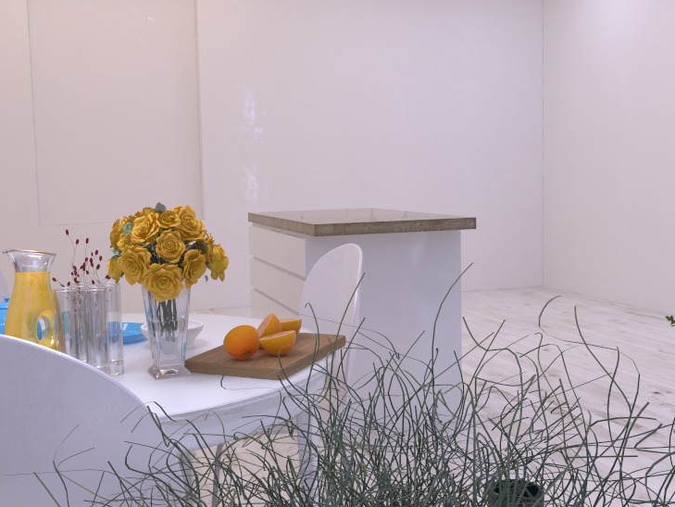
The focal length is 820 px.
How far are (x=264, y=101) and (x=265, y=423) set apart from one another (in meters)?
5.09

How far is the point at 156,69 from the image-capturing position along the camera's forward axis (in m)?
6.23

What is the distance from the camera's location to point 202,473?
2.84m

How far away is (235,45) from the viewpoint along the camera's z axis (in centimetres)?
627

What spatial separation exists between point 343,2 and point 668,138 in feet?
8.61

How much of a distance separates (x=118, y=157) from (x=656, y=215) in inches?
155

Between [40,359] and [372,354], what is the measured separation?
2387mm

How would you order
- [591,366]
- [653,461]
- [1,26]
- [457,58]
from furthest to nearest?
[457,58] → [1,26] → [591,366] → [653,461]

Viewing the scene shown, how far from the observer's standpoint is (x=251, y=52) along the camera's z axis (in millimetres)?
6312

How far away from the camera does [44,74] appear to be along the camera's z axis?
5980mm

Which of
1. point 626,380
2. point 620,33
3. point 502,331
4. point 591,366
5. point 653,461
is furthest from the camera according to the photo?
point 620,33

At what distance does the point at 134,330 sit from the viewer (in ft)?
6.85

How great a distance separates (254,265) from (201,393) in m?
2.54

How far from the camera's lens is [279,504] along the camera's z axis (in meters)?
0.45

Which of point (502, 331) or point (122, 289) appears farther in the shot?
point (122, 289)

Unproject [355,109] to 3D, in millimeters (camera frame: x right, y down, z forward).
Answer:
(139, -1155, 6618)

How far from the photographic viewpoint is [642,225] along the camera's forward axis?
603 cm

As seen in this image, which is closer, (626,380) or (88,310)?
(88,310)

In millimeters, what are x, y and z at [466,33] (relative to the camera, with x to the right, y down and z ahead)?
(1062, -1818, 6864)

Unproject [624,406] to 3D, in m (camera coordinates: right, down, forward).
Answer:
(1.23, 0.65, 3.60)

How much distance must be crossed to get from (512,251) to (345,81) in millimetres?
2069

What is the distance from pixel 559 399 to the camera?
3.71 metres

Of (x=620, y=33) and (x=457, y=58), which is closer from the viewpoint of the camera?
(x=620, y=33)
